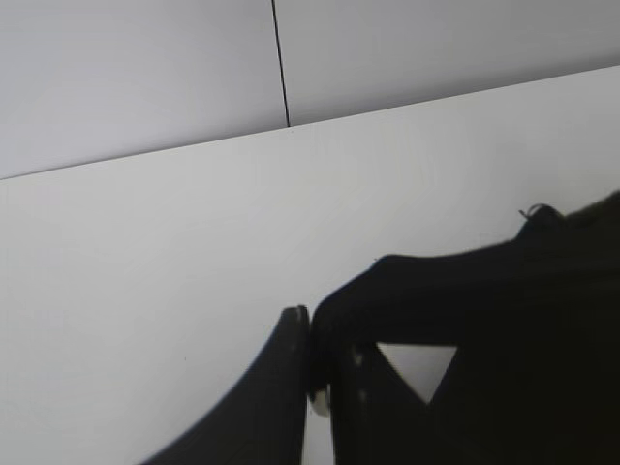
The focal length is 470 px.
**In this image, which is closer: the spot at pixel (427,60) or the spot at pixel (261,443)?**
The spot at pixel (261,443)

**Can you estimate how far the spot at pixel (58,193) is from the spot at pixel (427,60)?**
37.7 centimetres

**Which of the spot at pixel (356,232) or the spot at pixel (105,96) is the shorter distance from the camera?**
The spot at pixel (356,232)

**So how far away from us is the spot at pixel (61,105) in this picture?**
45.2 centimetres

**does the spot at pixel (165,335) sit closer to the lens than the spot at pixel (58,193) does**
Yes

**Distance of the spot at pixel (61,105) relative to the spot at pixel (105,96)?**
4.1 centimetres

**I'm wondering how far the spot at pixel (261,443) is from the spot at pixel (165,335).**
27.6 centimetres

